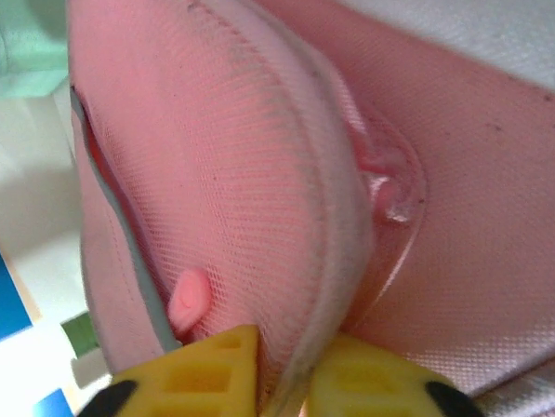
Point x=506, y=231 and point x=41, y=329 differ in depth, and the closer of them is point x=506, y=231.
The camera sees point x=406, y=59 at a depth of 8.4 cm.
Point x=416, y=44 lies at roughly 8.3 cm from the camera.
